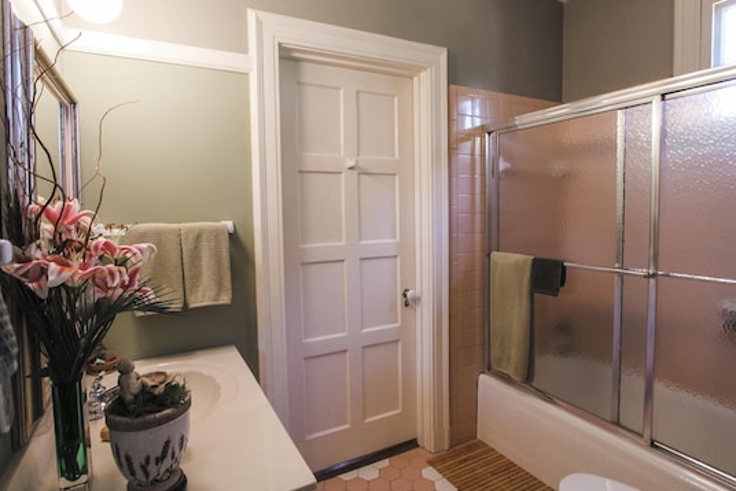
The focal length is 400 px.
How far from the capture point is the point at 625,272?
1.66 meters

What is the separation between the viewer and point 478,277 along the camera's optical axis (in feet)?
7.17

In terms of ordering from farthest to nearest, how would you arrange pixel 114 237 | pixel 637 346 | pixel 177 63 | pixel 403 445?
pixel 403 445 > pixel 637 346 > pixel 177 63 > pixel 114 237

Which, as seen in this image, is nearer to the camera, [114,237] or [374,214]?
[114,237]

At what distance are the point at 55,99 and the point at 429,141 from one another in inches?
58.3

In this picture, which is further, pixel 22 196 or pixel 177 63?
pixel 177 63

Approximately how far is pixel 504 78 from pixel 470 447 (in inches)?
79.7

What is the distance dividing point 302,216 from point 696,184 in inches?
61.5

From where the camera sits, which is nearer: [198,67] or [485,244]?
[198,67]

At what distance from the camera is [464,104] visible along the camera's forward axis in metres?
2.07

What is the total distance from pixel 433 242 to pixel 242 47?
1222 mm

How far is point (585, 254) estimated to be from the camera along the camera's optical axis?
1881mm

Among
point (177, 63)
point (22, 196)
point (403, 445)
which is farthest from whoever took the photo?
point (403, 445)

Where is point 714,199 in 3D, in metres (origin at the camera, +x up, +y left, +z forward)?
(0.17, -1.27, 1.46)

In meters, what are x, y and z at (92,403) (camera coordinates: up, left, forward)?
(-0.43, 0.75, 1.09)

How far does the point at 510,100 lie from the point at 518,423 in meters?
1.71

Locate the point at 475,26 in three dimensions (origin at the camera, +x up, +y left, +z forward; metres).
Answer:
(1.17, -0.57, 2.07)

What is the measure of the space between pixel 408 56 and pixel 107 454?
186cm

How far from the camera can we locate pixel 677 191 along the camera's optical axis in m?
1.53

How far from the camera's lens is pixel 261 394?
1159mm

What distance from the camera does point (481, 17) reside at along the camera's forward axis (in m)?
2.09

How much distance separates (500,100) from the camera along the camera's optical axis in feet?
7.19

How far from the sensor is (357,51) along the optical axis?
5.80 feet
